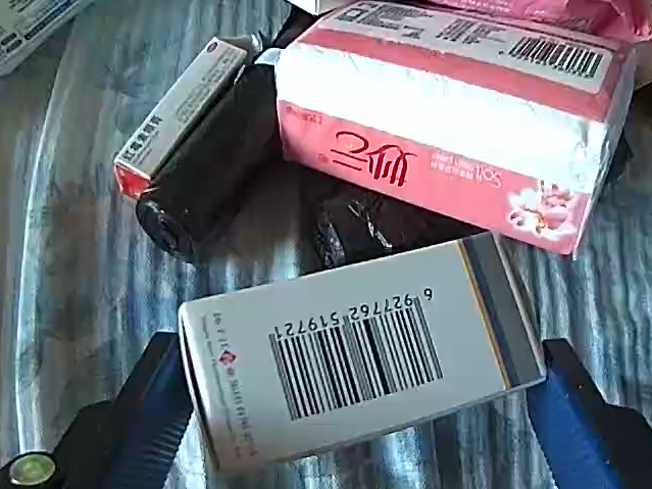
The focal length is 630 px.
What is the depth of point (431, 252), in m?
0.111
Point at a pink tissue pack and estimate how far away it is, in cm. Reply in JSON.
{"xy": [471, 117], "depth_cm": 19.5}
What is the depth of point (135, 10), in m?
0.289
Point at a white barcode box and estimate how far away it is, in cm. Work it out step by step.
Location: (318, 361)
Opposite edges: (342, 269), (380, 434)
Apparent span = √((380 - 342)² + (434 - 269)²) = 169 px
Physical span ≈ 2.9 cm
Depth = focal length · physical span / apparent span = 630 · 2.9 / 169 = 10.8 cm
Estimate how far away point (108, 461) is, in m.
0.078
